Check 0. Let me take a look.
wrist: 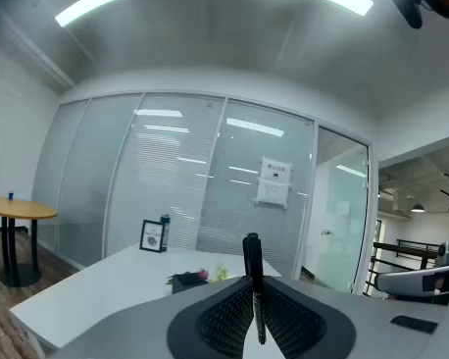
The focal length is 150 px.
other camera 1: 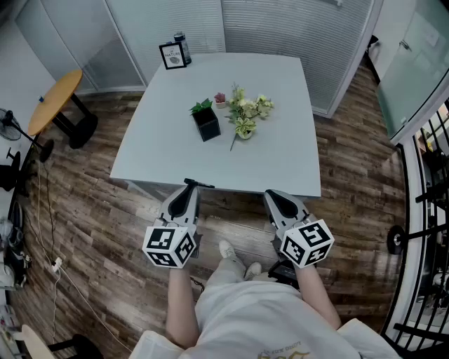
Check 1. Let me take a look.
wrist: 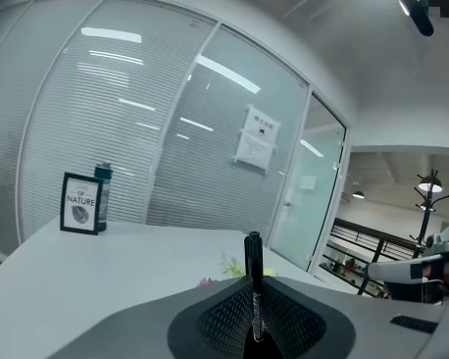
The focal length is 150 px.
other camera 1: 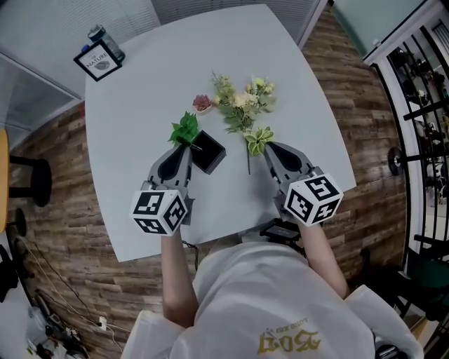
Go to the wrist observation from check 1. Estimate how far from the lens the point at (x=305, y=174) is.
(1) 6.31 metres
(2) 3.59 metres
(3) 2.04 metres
(3) 2.04 metres
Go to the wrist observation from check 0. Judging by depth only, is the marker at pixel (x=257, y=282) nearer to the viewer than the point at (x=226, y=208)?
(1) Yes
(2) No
(1) Yes
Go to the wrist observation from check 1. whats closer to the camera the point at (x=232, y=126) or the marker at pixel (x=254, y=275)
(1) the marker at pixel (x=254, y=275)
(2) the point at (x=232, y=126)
(1) the marker at pixel (x=254, y=275)
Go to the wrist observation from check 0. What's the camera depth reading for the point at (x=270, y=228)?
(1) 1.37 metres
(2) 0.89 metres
(1) 1.37 metres
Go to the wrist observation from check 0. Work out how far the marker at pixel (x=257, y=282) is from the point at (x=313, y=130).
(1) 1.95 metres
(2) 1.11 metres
(1) 1.95 metres
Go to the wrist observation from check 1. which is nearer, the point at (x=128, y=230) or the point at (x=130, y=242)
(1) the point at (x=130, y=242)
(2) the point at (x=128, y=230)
(1) the point at (x=130, y=242)
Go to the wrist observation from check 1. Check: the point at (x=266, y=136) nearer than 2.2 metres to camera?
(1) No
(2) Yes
(2) Yes
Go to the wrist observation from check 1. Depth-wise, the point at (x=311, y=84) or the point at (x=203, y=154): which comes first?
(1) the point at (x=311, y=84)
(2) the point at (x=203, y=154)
(2) the point at (x=203, y=154)
